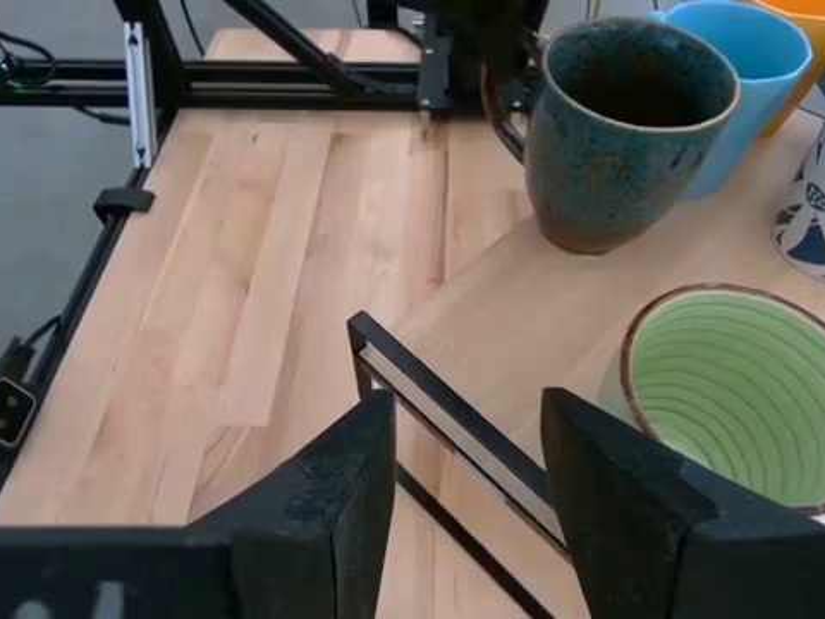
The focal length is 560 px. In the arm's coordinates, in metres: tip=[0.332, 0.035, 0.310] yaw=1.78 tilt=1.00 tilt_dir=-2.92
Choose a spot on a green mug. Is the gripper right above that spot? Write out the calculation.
Green mug: pixel (738, 380)
Spot straight below the gripper: below the picture
Gap right in the picture ≈ 0.118 m
Gap up in the picture ≈ 0.064 m
Picture right, in the arm's axes = (cos(yaw), sin(yaw)) = (cos(1.78), sin(1.78)) = (-0.208, 0.978)
Picture up, in the arm's axes = (-sin(yaw), cos(yaw)) = (-0.978, -0.208)
Move = gap right × picture right + gap up × picture up = 0.118 × (-0.208, 0.978) + 0.064 × (-0.978, -0.208) = (-0.087, 0.102) m
New position = tip + move = (0.332, 0.035) + (-0.087, 0.102) = (0.245, 0.137) m
Distance to move = √((-0.087)² + 0.102²) = 0.134 m
Lined up (within 0.02 m)? 0.134 ≥ 0.02, so no
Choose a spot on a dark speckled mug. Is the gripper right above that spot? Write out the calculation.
Dark speckled mug: pixel (638, 97)
Spot straight below the gripper: below the picture
Gap right in the picture ≈ 0.117 m
Gap up in the picture ≈ 0.250 m
Picture right, in the arm's axes = (cos(yaw), sin(yaw)) = (cos(1.78), sin(1.78)) = (-0.208, 0.978)
Picture up, in the arm's axes = (-sin(yaw), cos(yaw)) = (-0.978, -0.208)
Move = gap right × picture right + gap up × picture up = 0.117 × (-0.208, 0.978) + 0.250 × (-0.978, -0.208) = (-0.269, 0.062) m
New position = tip + move = (0.332, 0.035) + (-0.269, 0.062) = (0.063, 0.097) m
Distance to move = √((-0.269)² + 0.062²) = 0.276 m
Lined up (within 0.02 m)? 0.276 ≥ 0.02, so no
